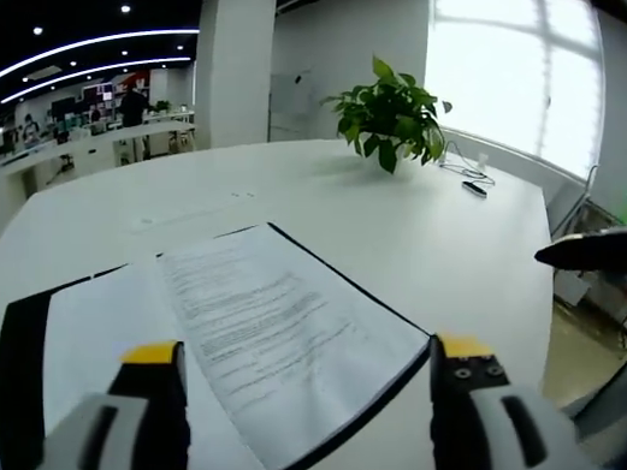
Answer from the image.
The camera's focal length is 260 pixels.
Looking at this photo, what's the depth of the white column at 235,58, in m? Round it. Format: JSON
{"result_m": 2.1}
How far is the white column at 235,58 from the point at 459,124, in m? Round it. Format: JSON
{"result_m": 2.4}
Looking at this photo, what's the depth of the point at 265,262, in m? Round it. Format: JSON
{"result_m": 0.3}
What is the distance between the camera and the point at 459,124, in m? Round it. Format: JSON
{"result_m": 1.9}
